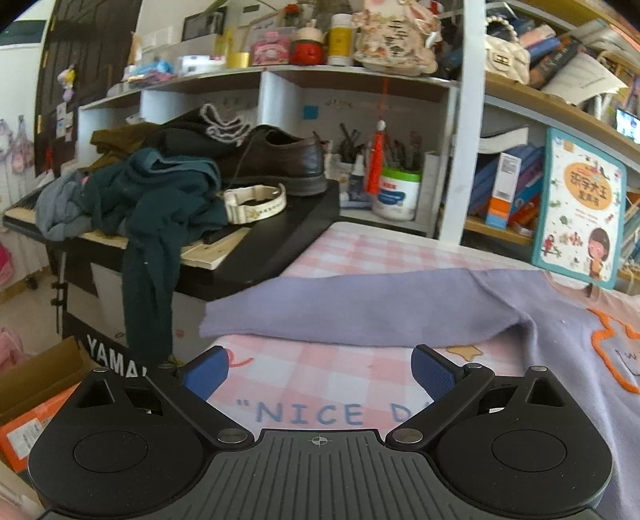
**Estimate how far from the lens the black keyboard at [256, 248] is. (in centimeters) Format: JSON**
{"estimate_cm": 32.9}

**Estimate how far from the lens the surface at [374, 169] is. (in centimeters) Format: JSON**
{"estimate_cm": 51.9}

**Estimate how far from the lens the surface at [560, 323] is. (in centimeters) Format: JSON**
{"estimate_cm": 24.4}

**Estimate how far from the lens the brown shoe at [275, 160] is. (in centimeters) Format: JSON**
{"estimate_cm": 42.9}

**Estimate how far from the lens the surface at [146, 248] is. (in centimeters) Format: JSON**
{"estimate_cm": 27.8}

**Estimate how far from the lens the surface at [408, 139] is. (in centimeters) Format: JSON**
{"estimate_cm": 68.8}

